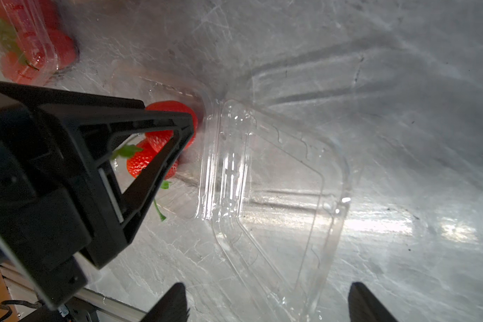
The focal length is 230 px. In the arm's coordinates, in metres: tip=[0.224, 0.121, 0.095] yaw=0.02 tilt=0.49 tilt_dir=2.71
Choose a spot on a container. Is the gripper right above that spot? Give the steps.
Container: pixel (262, 177)
Spot straight below the gripper: (321, 208)
Error right in the picture: about -0.048 m
Error up in the picture: about 0.016 m
Picture right, in the arm's axes = (cos(yaw), sin(yaw)) = (cos(0.02), sin(0.02)) = (1.000, 0.020)
Picture up, in the arm's axes = (-sin(yaw), cos(yaw)) = (-0.020, 1.000)
Move = error right * picture right + error up * picture up = -0.048 * (1.000, 0.020) + 0.016 * (-0.020, 1.000) = (-0.048, 0.015) m
Goal = tip + move = (0.224, 0.121) + (-0.048, 0.015) = (0.176, 0.136) m
Length of the move = sqrt((-0.048)^2 + 0.015^2) = 0.050 m
Lined up (within 0.02 m)? 0.050 >= 0.02, so no
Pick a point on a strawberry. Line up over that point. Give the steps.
Strawberry: pixel (139, 161)
Spot straight below the gripper: (321, 208)
Error right in the picture: about -0.143 m
Error up in the picture: about 0.025 m
Picture right, in the arm's axes = (cos(yaw), sin(yaw)) = (cos(0.02), sin(0.02)) = (1.000, 0.020)
Picture up, in the arm's axes = (-sin(yaw), cos(yaw)) = (-0.020, 1.000)
Move = error right * picture right + error up * picture up = -0.143 * (1.000, 0.020) + 0.025 * (-0.020, 1.000) = (-0.143, 0.022) m
Goal = tip + move = (0.224, 0.121) + (-0.143, 0.022) = (0.081, 0.143) m
Length of the move = sqrt((-0.143)^2 + 0.022^2) = 0.145 m
Lined up before the move (within 0.02 m)? 0.145 >= 0.02, so no
